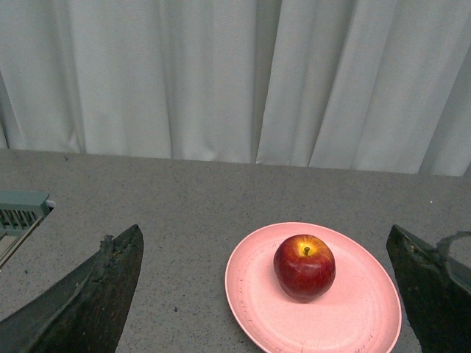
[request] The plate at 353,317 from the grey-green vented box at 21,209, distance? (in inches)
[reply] 23.0 inches.
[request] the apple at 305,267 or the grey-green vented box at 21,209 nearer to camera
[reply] The apple.
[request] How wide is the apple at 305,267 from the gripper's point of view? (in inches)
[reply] 3.0 inches.
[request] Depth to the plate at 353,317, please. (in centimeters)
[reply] 37.3 centimeters.
